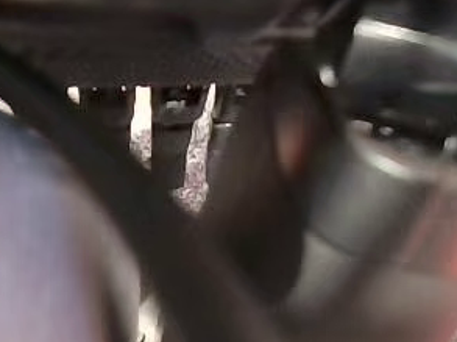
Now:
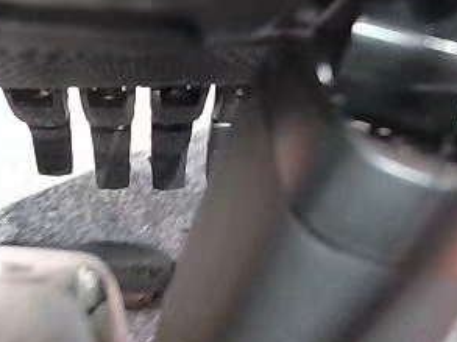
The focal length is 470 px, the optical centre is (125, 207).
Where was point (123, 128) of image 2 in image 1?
on the gripper
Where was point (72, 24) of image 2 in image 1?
on the gripper
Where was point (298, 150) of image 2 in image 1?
on the gripper
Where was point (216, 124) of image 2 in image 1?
on the gripper
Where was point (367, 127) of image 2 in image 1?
on the gripper
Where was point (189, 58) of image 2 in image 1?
on the gripper
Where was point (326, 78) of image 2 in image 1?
on the gripper
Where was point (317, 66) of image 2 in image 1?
on the gripper
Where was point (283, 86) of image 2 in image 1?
on the gripper
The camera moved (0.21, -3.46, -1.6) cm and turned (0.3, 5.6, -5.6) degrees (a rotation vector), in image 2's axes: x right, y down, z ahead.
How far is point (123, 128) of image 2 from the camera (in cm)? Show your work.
Match in image 1: it moves with the camera, so can't triangulate
Depth by eye ≈ 17.0 cm
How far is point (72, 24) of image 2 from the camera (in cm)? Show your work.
Match in image 1: it moves with the camera, so can't triangulate
Depth by eye ≈ 6.0 cm
